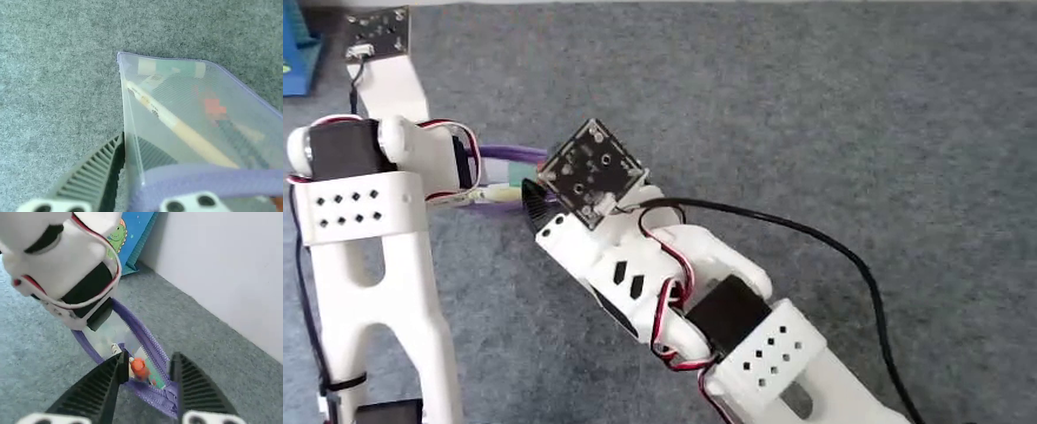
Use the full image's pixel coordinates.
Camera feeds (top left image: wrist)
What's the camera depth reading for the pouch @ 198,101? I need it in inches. 8.2 in
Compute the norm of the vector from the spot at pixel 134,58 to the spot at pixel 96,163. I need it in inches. 6.9 in
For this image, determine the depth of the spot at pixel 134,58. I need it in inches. 10.0 in
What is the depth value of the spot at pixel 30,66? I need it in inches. 10.1 in
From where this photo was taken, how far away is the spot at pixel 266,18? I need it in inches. 10.5 in
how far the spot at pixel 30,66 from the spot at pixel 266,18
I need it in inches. 12.4 in
